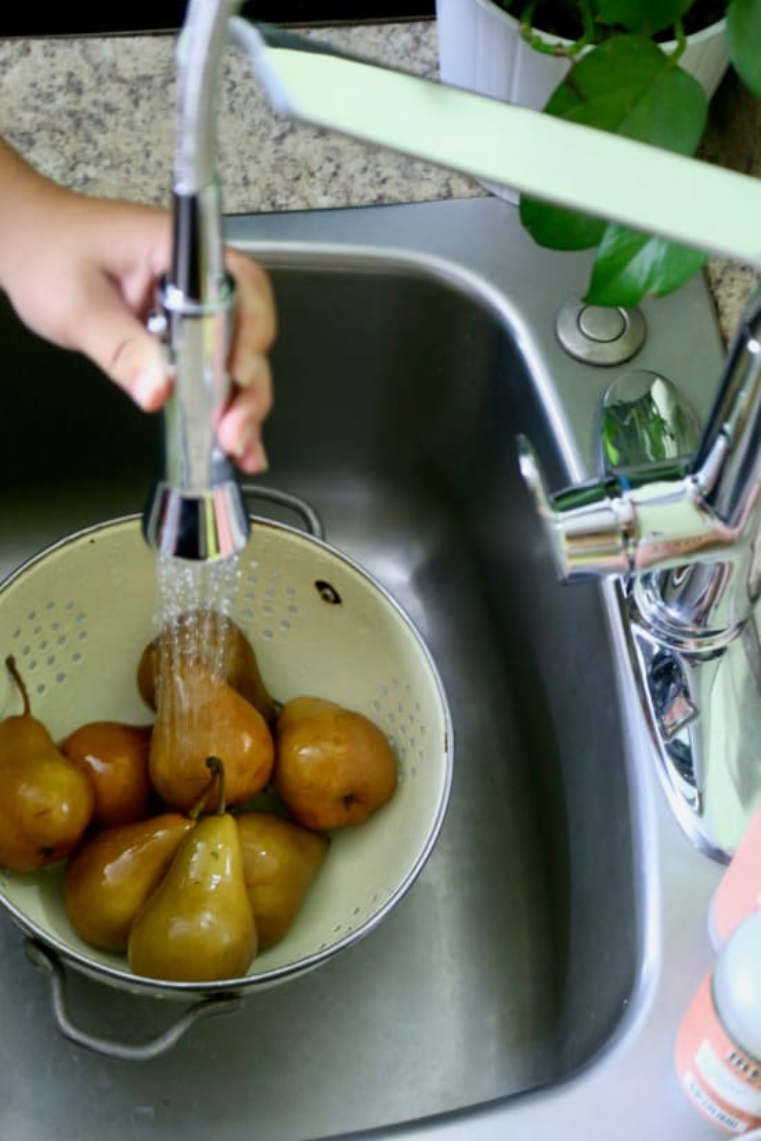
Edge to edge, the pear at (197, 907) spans 5.5 centimeters.
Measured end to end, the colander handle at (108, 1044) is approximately 10.4 centimeters.
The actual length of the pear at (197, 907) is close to 10.8 centimeters.
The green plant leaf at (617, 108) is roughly 7.1 centimeters across.
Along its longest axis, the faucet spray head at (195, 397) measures 13.4 centimeters.
